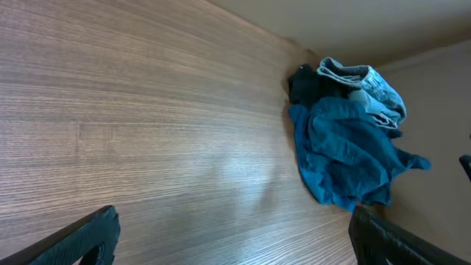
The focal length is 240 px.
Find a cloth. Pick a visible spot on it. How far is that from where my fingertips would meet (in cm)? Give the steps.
Where the fingertips would meet: at (233, 217), depth ~ 9.5 cm
Cloth: at (352, 162), depth ~ 56.8 cm
Forward = object depth - fingertip depth = 56.8 - 9.5 = 47.3 cm
Right of the fingertips ~ 27.9 cm
Down from the fingertips ~ 3.6 cm
Total distance = sqrt(forward**2 + right**2 + down**2) = sqrt(47.3**2 + 27.9**2 + 3.6**2) = 55.0 cm
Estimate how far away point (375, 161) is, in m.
0.554
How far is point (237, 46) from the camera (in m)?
0.524
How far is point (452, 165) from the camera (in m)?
0.714
